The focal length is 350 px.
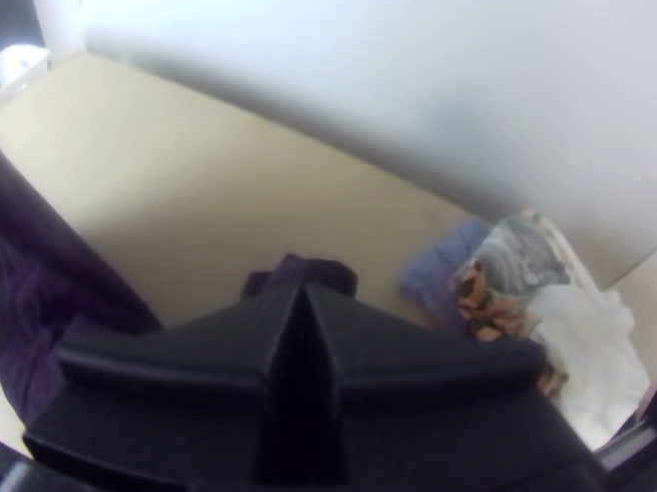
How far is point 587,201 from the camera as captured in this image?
0.558 meters

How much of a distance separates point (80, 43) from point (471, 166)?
4.741 feet

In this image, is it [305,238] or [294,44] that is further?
[294,44]

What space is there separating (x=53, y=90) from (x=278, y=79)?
0.517 meters

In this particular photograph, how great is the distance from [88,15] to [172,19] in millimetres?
503

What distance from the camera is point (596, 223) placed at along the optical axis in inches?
22.78

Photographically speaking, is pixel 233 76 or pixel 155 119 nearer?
pixel 155 119

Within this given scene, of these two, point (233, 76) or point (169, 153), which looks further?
point (233, 76)

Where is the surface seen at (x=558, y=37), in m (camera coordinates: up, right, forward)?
(0.305, 0.369, 0.373)

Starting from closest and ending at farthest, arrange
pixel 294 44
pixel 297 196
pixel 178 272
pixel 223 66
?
1. pixel 178 272
2. pixel 297 196
3. pixel 294 44
4. pixel 223 66

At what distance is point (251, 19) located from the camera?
59.5 centimetres

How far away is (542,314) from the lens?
0.956ft

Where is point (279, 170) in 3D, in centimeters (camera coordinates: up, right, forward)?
(10.7, -7.0, 48.2)

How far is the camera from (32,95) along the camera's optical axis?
0.489 metres

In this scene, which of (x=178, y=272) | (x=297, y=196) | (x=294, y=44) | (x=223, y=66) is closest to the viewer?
(x=178, y=272)

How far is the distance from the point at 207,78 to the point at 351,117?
16.18 inches

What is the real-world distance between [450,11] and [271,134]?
1.181ft

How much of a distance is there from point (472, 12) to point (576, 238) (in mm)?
529

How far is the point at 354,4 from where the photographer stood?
0.489 metres

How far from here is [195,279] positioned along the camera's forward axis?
0.378 m

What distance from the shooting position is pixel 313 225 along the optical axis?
0.443m

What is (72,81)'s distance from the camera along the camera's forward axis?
526 millimetres

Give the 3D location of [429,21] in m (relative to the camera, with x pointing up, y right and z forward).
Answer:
(0.359, 0.174, 0.459)
